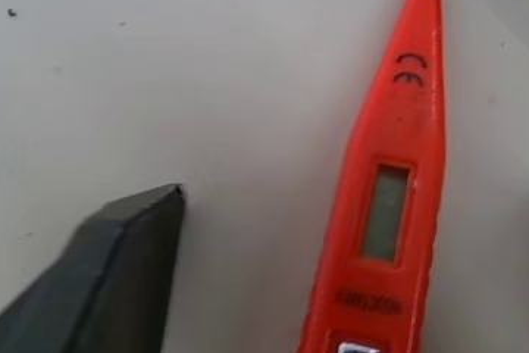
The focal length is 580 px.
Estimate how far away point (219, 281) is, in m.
0.095
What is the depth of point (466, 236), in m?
0.097
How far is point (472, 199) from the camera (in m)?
0.098
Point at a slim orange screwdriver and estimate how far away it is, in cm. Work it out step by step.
Location: (385, 247)
Edges: (332, 205), (435, 229)
Apparent size = sqrt((435 - 332)**2 + (229 - 205)**2) = 106 px
Actual size ~ 1.6 cm
Depth = focal length * actual size / apparent size = 580 * 1.6 / 106 = 8.8 cm
